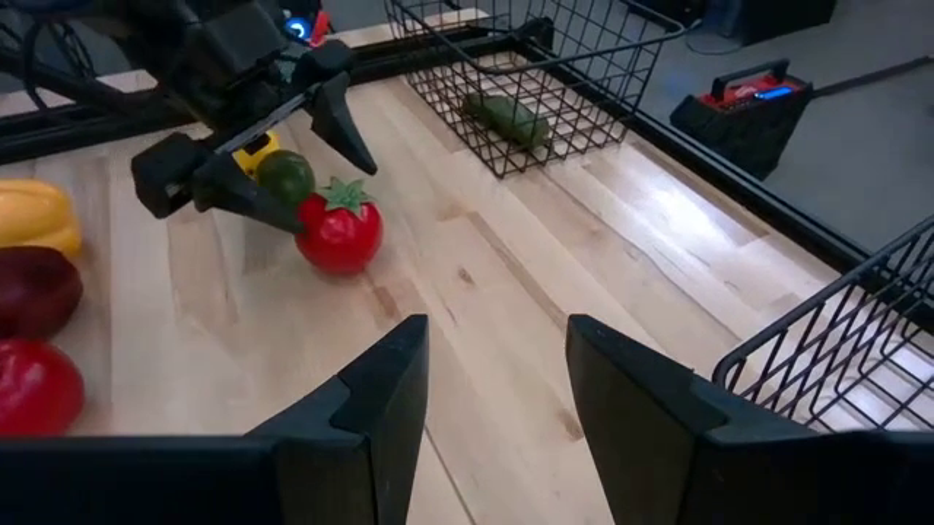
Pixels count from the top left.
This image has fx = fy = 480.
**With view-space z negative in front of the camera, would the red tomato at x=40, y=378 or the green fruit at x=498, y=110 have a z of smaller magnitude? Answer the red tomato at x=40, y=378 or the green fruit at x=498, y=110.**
the red tomato

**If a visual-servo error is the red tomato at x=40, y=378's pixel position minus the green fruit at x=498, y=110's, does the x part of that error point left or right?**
left

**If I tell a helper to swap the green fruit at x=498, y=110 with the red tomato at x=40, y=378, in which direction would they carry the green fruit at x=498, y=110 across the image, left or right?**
left

